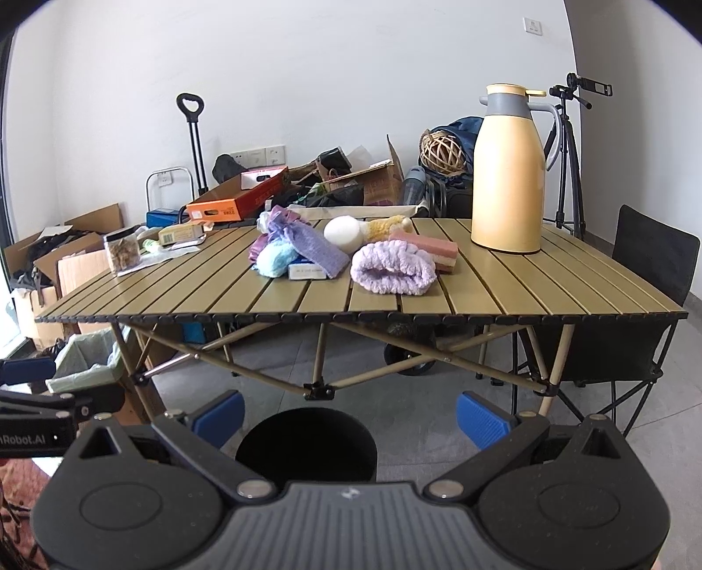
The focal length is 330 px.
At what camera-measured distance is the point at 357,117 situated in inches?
47.03

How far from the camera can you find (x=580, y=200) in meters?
1.021

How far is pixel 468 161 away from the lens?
107.0 centimetres

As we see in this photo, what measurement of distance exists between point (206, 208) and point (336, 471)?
0.848 meters

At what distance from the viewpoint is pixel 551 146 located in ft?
3.155

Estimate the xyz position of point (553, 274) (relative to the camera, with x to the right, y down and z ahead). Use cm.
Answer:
(31.5, -6.6, 43.9)

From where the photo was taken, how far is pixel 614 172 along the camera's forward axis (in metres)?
1.452

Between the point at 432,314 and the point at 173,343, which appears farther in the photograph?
the point at 173,343

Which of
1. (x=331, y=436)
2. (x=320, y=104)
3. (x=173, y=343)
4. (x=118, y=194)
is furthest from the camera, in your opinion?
(x=118, y=194)

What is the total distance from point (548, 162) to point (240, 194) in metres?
1.090

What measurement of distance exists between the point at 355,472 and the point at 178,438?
0.563 m

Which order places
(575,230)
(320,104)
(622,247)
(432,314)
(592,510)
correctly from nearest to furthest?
(592,510), (432,314), (622,247), (575,230), (320,104)

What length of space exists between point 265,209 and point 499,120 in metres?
0.771

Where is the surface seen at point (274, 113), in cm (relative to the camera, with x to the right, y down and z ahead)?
(-34.0, -89.0, 120.3)

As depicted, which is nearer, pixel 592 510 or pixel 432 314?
pixel 592 510

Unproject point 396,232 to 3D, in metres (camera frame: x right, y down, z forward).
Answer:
(0.067, -0.127, 0.478)

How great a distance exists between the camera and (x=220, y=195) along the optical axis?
109.0cm

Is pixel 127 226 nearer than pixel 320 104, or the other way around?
pixel 320 104

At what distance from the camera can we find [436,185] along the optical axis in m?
0.830

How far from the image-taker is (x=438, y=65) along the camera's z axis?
1050 mm

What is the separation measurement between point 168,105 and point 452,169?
1.365 meters

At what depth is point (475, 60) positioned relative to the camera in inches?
40.04

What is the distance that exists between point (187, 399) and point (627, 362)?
125.5 cm
